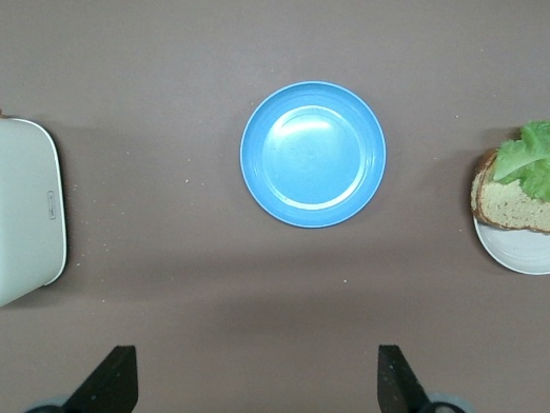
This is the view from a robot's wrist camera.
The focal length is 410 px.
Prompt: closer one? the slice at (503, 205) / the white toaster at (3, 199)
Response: Looks like the white toaster.

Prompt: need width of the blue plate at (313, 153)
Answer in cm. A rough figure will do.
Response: I'd say 20 centimeters.

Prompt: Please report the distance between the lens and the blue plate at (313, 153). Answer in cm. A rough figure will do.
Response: It's roughly 57 centimeters from the lens.

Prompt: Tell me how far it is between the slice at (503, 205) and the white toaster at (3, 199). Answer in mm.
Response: Straight line: 617 millimeters.

